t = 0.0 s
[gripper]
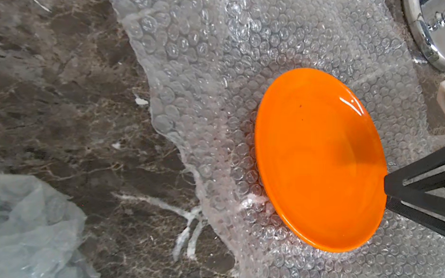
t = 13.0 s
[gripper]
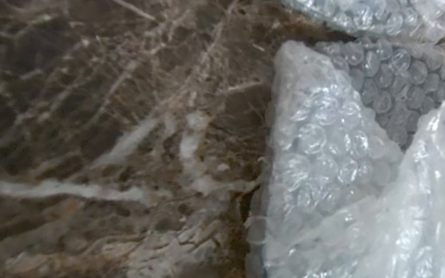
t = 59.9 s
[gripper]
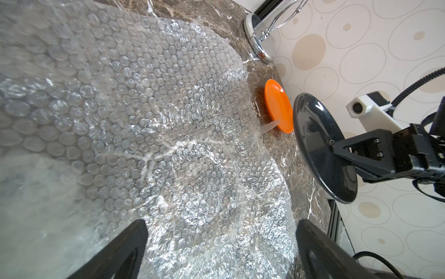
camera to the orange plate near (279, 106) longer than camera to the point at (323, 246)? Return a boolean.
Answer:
True
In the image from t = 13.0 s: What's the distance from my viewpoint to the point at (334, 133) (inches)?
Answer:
Close to 4.4 in.
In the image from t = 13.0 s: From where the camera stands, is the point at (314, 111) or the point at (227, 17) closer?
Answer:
The point at (314, 111) is the nearer one.
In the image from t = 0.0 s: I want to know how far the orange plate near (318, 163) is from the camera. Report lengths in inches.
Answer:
Depth: 10.6 in.
